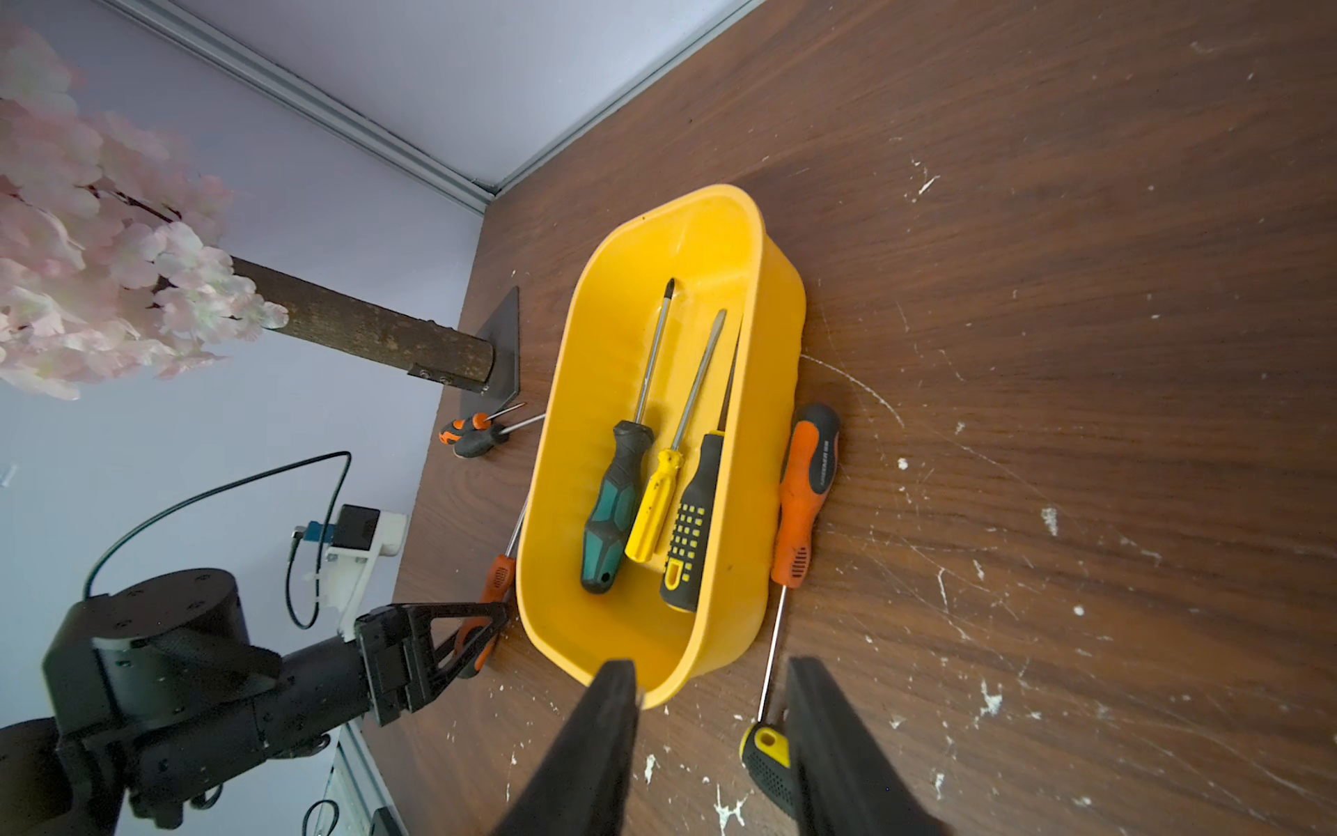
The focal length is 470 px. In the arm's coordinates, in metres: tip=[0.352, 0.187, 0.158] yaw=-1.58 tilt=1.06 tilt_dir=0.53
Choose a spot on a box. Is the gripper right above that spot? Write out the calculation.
Box: pixel (785, 312)
Spot straight below the gripper: (930, 655)
Error right in the image ~ -0.033 m
Error up in the image ~ 0.153 m
Image right, in the arm's axes = (cos(yaw), sin(yaw)) = (cos(-1.58), sin(-1.58)) = (-0.009, -1.000)
Image up, in the arm's axes = (-sin(yaw), cos(yaw)) = (1.000, -0.009)
Move = error right * image right + error up * image up = -0.033 * (-0.009, -1.000) + 0.153 * (1.000, -0.009) = (0.153, 0.032) m
Goal = tip + move = (0.352, 0.187) + (0.153, 0.032) = (0.505, 0.219) m
Distance to move = sqrt(0.153**2 + 0.032**2) = 0.156 m
Lined up (within 0.02 m)? 0.156 >= 0.02, so no
